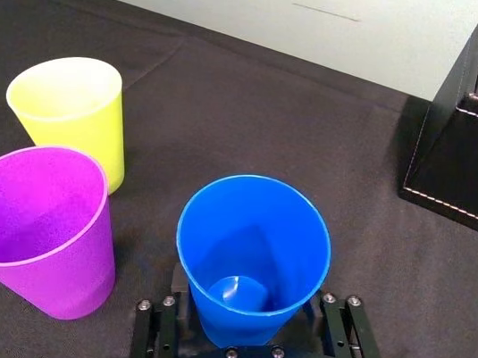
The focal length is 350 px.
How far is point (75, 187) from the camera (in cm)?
18.5
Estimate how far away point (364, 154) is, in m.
0.30
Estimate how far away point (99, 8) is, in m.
0.47
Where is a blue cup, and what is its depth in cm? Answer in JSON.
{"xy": [254, 245], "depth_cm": 18.6}
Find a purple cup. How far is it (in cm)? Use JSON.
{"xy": [28, 218], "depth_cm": 18.5}
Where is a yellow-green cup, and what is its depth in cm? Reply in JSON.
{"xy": [65, 101], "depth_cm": 23.3}
